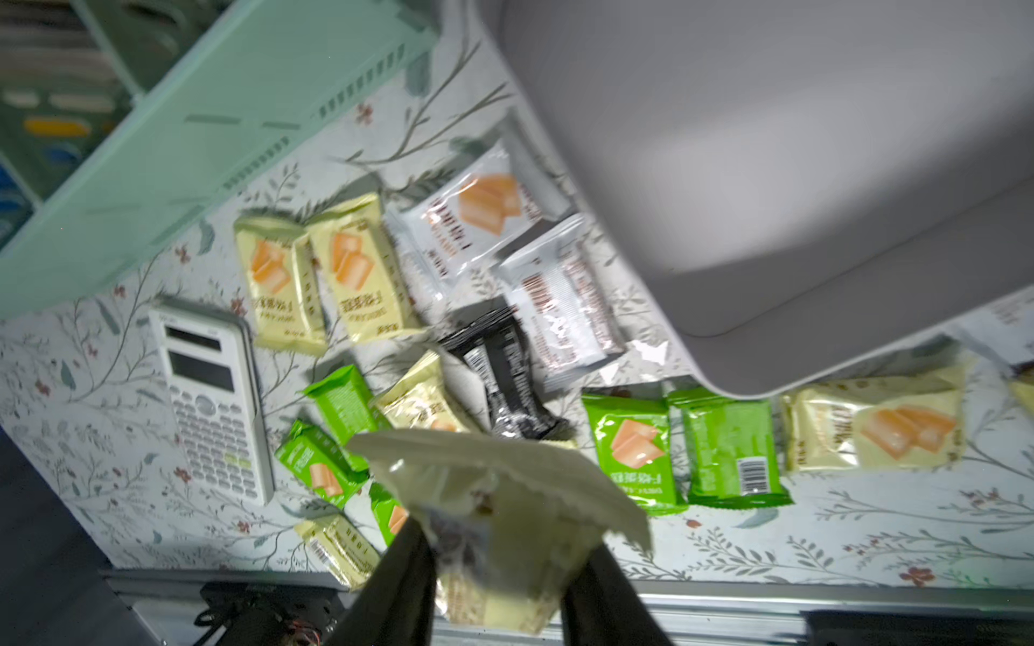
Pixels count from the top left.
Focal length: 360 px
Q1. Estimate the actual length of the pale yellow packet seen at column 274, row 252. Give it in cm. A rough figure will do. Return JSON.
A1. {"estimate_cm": 8}

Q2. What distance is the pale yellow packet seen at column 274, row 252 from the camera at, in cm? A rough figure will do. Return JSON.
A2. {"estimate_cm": 22}

